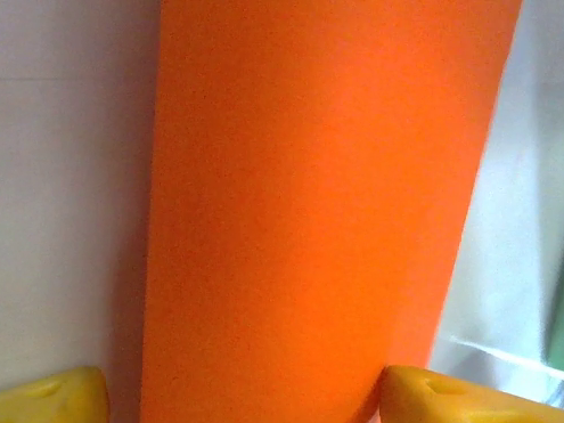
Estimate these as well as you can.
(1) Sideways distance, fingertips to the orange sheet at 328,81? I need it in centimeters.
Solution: 1.2 to the right
